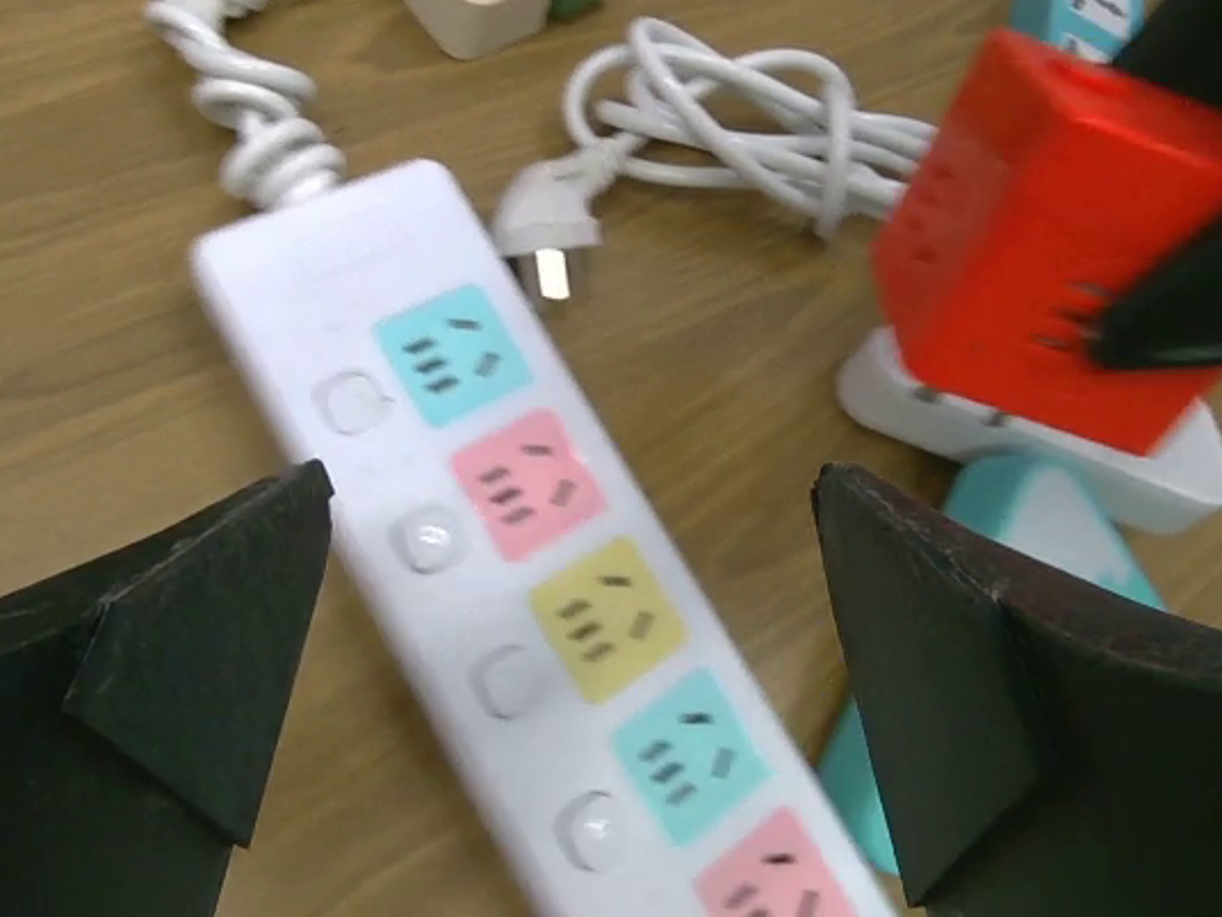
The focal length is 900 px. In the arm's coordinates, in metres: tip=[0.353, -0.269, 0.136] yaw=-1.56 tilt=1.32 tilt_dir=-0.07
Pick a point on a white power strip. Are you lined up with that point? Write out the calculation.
White power strip: at (534, 573)
Where the gripper would land if lowered vertically: (476, 583)
Gap right in the image ≈ 0.016 m
Gap up in the image ≈ 0.004 m
Image right, in the arm's axes = (cos(yaw), sin(yaw)) = (cos(-1.56), sin(-1.56)) = (0.011, -1.000)
Image up, in the arm's axes = (-sin(yaw), cos(yaw)) = (1.000, 0.011)
Move = gap right × image right + gap up × image up = 0.016 × (0.011, -1.000) + 0.004 × (1.000, 0.011) = (0.004, -0.016) m
New position = tip + move = (0.353, -0.269) + (0.004, -0.016) = (0.357, -0.285) m
Length of the move = √(0.004² + (-0.016)²) = 0.016 m
Lined up (within 0.02 m)? 0.016 < 0.02, so yes
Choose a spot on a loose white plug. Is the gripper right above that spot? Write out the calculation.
Loose white plug: at (548, 236)
Where the gripper would land if lowered vertically: (476, 583)
Gap right in the image ≈ 0.015 m
Gap up in the image ≈ 0.105 m
Image right, in the arm's axes = (cos(yaw), sin(yaw)) = (cos(-1.56), sin(-1.56)) = (0.011, -1.000)
Image up, in the arm's axes = (-sin(yaw), cos(yaw)) = (1.000, 0.011)
Move = gap right × image right + gap up × image up = 0.015 × (0.011, -1.000) + 0.105 × (1.000, 0.011) = (0.105, -0.014) m
New position = tip + move = (0.353, -0.269) + (0.105, -0.014) = (0.458, -0.283) m
Length of the move = √(0.105² + (-0.014)²) = 0.106 m
Lined up (within 0.02 m)? 0.106 ≥ 0.02, so no
